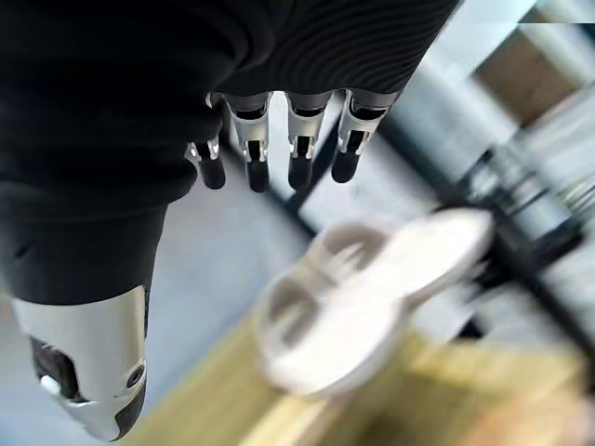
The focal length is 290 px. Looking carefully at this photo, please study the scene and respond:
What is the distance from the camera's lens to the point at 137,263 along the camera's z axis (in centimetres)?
6.2

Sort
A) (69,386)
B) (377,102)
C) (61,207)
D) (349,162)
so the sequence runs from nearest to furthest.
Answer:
(61,207) < (69,386) < (377,102) < (349,162)

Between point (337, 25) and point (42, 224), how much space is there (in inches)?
2.72

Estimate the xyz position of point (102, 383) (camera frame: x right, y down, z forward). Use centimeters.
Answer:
(-4.4, 3.5, 7.1)

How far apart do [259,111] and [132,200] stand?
10.5 cm

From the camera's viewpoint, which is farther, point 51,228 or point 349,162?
point 349,162

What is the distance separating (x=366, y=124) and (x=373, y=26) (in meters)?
0.074

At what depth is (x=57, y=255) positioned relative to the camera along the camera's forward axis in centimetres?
5.3

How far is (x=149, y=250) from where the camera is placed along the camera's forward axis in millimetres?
63

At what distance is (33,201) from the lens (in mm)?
46

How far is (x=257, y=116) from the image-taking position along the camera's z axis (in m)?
0.143

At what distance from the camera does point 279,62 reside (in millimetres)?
72

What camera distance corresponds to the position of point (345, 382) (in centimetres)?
22.3

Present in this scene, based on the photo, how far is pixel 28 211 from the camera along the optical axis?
47mm

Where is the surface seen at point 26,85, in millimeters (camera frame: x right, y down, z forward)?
(-35, -21, 39)

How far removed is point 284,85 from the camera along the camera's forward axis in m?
0.082

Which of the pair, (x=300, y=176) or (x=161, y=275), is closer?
(x=300, y=176)

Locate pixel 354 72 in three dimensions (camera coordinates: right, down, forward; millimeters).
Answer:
(19, -45, 80)

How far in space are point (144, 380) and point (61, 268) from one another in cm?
4.4

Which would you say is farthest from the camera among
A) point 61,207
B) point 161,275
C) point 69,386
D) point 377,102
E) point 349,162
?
point 161,275

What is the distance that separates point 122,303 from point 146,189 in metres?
0.027

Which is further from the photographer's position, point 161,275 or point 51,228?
point 161,275

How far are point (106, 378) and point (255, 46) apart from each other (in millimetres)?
81
